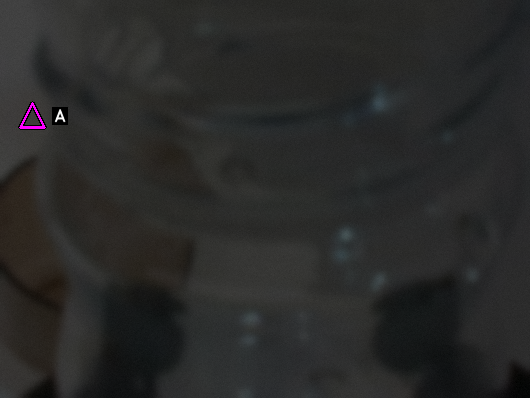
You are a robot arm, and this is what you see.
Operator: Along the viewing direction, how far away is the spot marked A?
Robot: 28.4cm
